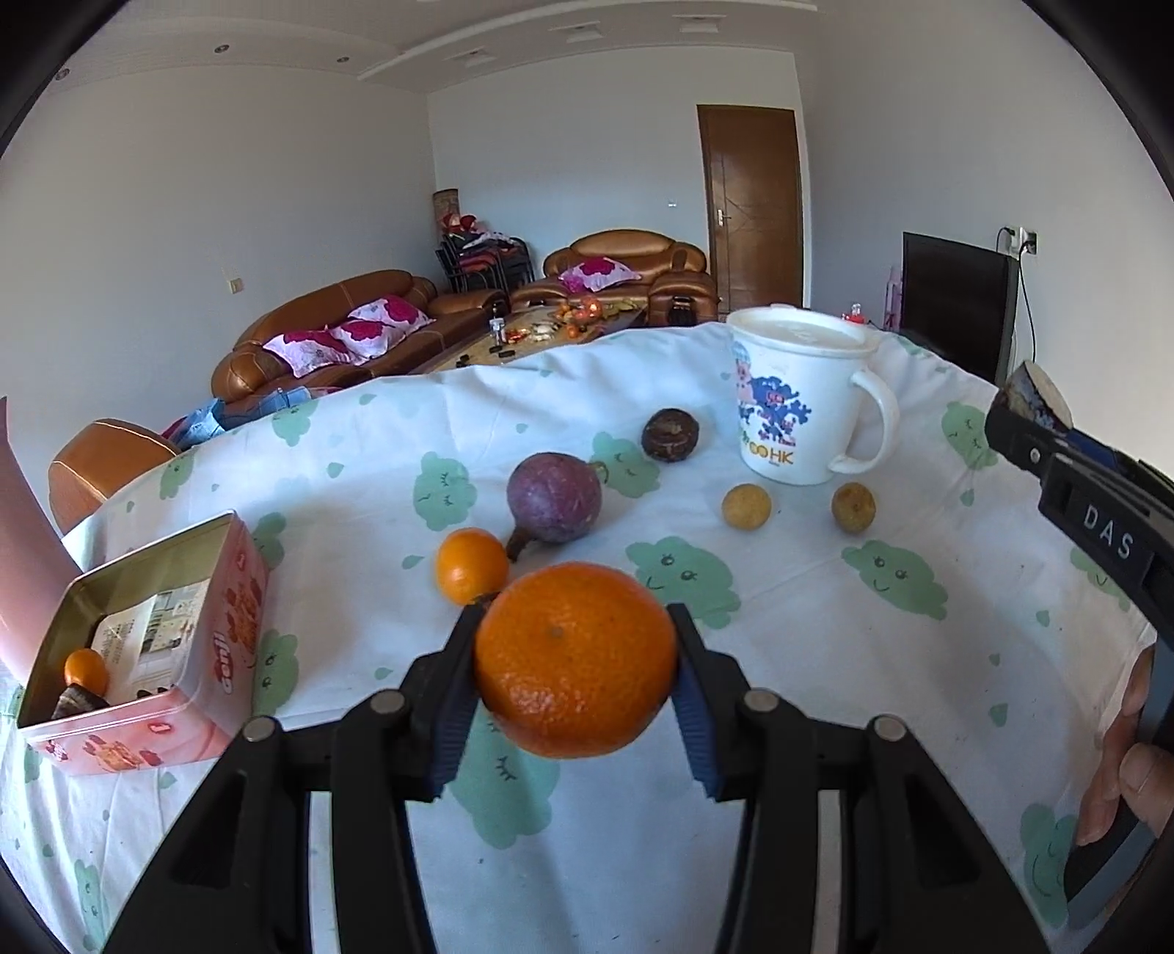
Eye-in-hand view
Suppose a depth sensor read the large orange seen at column 574, row 657 as exactly as far away as the dark brown round fruit seen at column 670, row 436, and the reading for the dark brown round fruit seen at column 670, row 436 was accurate. Was the reading for the large orange seen at column 574, row 657 too low or too high?
Too high.
Moving a pointer rightward across the image, is the white lidded mug reached after the large orange seen at column 574, row 657?
Yes.
If the white lidded mug rolls and bumps the purple passion fruit seen at column 555, row 498, does the purple passion fruit seen at column 555, row 498 get pushed right or left as the camera sees it?
Left.
Could the robot's hand less easily wrap fully around the white lidded mug than around the dark brown round fruit seen at column 670, row 436?
Yes.
Would the large orange seen at column 574, row 657 slide through a gap that the white lidded mug only barely fits through?
Yes.
In the OpenGL convention, where the camera looks down the negative z axis, which object has a z value nearer to zero, the white lidded mug or the large orange seen at column 574, row 657?
The large orange.
